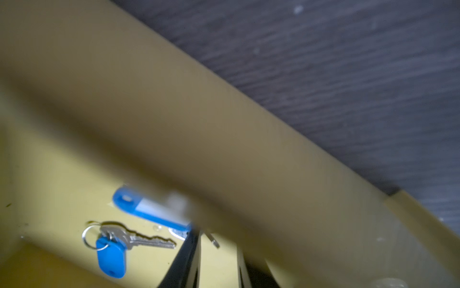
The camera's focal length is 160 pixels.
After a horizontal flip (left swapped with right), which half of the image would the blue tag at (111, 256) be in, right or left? Right.
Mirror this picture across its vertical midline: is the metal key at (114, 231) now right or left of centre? Right.
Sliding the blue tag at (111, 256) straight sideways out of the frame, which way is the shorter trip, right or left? Left.
